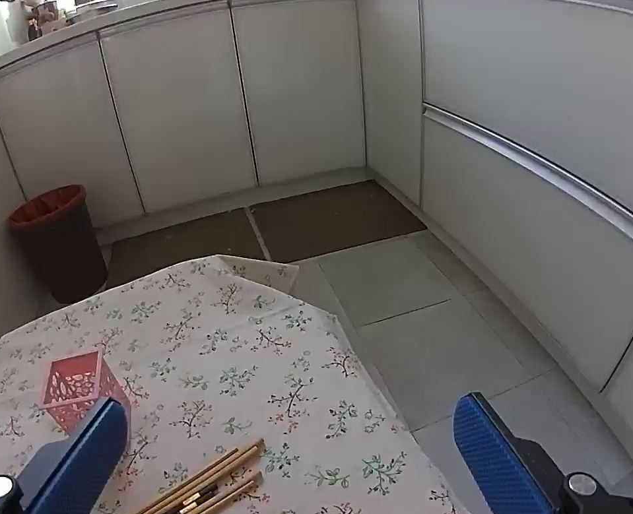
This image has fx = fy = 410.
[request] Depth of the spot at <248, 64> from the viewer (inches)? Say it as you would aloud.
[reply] forty-five inches
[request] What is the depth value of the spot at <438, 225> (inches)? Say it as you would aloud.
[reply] forty-five inches
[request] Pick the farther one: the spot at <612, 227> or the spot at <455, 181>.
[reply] the spot at <455, 181>
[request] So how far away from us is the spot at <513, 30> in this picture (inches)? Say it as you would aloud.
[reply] twenty-four inches
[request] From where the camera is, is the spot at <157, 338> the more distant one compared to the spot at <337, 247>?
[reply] no
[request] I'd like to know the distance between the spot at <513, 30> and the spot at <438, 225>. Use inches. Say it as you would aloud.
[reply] twenty-five inches
